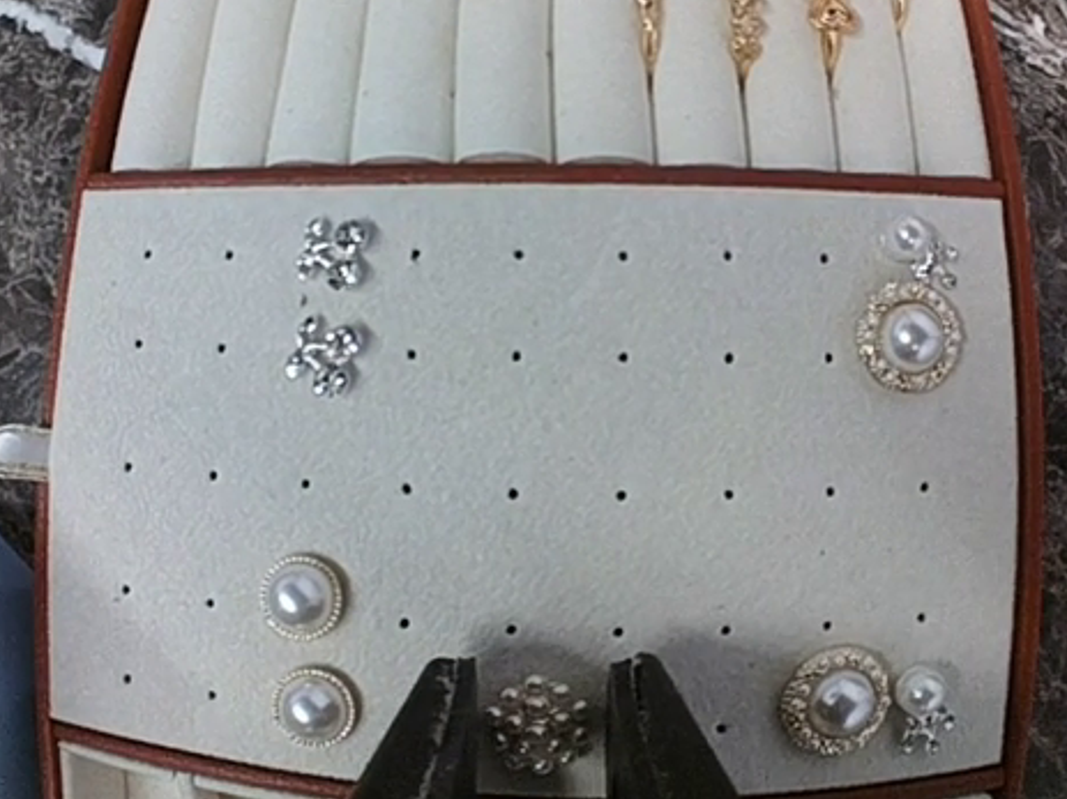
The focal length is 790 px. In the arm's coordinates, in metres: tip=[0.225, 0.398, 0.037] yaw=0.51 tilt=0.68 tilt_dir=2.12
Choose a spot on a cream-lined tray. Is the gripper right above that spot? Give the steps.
Cream-lined tray: at (648, 408)
Where the gripper would land: (541, 686)
Gap right in the image ≈ 0.015 m
Gap up in the image ≈ 0.036 m
Image right, in the arm's axes = (cos(yaw), sin(yaw)) = (cos(0.51), sin(0.51)) = (0.873, 0.488)
Image up, in the arm's axes = (-sin(yaw), cos(yaw)) = (-0.488, 0.873)
Move = gap right × image right + gap up × image up = 0.015 × (0.873, 0.488) + 0.036 × (-0.488, 0.873) = (-0.004, 0.039) m
Target = tip + move = (0.225, 0.398) + (-0.004, 0.039) = (0.221, 0.437) m
Length of the move = √((-0.004)² + 0.039²) = 0.039 m
Lined up (within 0.02 m)? 0.039 ≥ 0.02, so no
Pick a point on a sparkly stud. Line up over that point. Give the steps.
Sparkly stud: at (538, 724)
Where the gripper would land: (541, 686)
Gap right in the image ≈ -0.001 m
Gap up in the image ≈ -0.005 m
Image right, in the arm's axes = (cos(yaw), sin(yaw)) = (cos(0.51), sin(0.51)) = (0.873, 0.488)
Image up, in the arm's axes = (-sin(yaw), cos(yaw)) = (-0.488, 0.873)
Move = gap right × image right + gap up × image up = -0.001 × (0.873, 0.488) + (-0.005) × (-0.488, 0.873) = (0.002, -0.005) m
Target = tip + move = (0.225, 0.398) + (0.002, -0.005) = (0.227, 0.393) m
Length of the move = √(0.002² + (-0.005)²) = 0.005 m
Lined up before the move (within 0.02 m)? 0.005 < 0.02, so yes
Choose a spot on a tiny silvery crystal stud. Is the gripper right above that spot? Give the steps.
Tiny silvery crystal stud: at (333, 254)
Where the gripper would land: (541, 686)
Gap right in the image ≈ -0.030 m
Gap up in the image ≈ 0.059 m
Image right, in the arm's axes = (cos(yaw), sin(yaw)) = (cos(0.51), sin(0.51)) = (0.873, 0.488)
Image up, in the arm's axes = (-sin(yaw), cos(yaw)) = (-0.488, 0.873)
Move = gap right × image right + gap up × image up = -0.030 × (0.873, 0.488) + 0.059 × (-0.488, 0.873) = (-0.055, 0.037) m
Target = tip + move = (0.225, 0.398) + (-0.055, 0.037) = (0.170, 0.435) m
Length of the move = √((-0.055)² + 0.037²) = 0.066 m
Lined up (within 0.02 m)? 0.066 ≥ 0.02, so no
